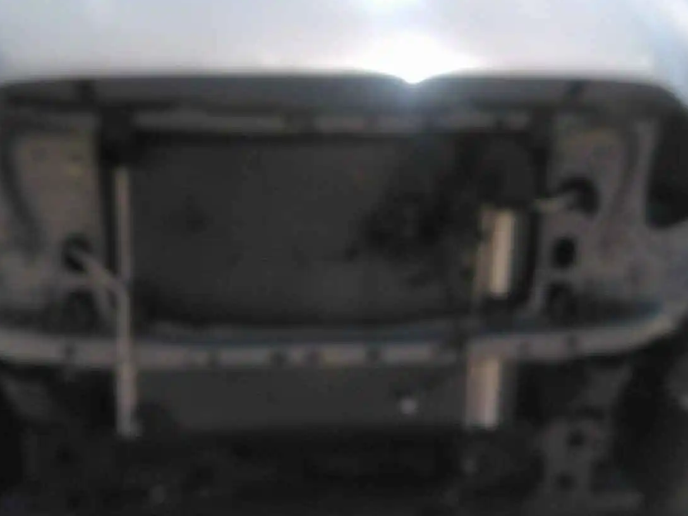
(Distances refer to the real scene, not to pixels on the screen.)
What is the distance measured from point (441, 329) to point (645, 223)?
1.41ft

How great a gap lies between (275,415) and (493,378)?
0.40 meters

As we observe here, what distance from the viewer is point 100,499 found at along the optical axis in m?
2.00

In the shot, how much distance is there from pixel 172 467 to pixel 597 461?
80 centimetres

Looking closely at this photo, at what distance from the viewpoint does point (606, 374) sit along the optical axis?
209 centimetres

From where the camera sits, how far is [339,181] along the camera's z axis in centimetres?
190

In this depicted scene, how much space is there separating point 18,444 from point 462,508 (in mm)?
896

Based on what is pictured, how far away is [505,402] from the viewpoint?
2046mm

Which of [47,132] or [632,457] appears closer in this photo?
[47,132]

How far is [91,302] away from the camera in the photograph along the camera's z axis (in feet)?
6.18

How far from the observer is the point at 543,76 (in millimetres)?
1717

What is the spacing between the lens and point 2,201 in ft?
6.05

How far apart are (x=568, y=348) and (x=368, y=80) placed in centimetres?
61

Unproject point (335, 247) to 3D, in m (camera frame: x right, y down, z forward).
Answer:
(-0.02, -0.02, 1.94)

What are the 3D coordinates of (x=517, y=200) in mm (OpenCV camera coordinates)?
(292, -97, 1866)

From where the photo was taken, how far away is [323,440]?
204 cm

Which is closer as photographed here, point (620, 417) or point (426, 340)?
point (426, 340)

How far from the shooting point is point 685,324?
2.15 m

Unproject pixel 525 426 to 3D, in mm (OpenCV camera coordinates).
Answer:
(334, 310, 2071)

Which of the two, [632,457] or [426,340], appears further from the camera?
[632,457]

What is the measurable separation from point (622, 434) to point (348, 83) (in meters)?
1.04
